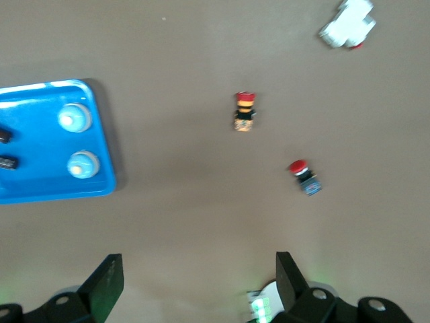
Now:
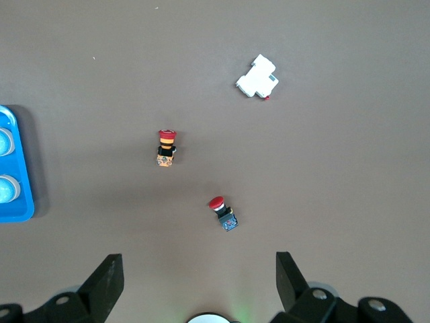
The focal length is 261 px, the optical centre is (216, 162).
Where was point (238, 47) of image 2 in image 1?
out of view
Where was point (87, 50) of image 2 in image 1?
[156, 11]
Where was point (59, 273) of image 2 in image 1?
[140, 243]
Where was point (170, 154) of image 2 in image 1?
[249, 118]
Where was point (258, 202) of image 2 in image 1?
[342, 164]
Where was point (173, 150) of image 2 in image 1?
[252, 113]
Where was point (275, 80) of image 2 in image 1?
[371, 22]
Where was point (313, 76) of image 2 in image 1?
[414, 13]
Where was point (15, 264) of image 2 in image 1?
[100, 235]
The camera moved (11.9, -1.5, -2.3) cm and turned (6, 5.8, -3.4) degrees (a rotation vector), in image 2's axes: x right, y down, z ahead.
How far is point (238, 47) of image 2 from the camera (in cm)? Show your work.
Same point in image 1: out of view, so can't triangulate
Depth: about 54.8 cm
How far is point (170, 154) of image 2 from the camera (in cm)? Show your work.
Same point in image 1: (249, 118)
Lens distortion: small
Without the rotation = (249, 118) rotated by (-6, -5.8, 3.4) degrees = (224, 147)
Shift in x = 224 - 170 = 54 px
Pixels from centre = 224 - 216 = 8 px
Depth = (focal length * move right - pixels from centre * move ahead) / shift = (261 * 11.9 - 8 * (-2.3)) / 54 = (3105.9 - (-18.4)) / 54 = 3124.3 / 54 = 57.9 cm
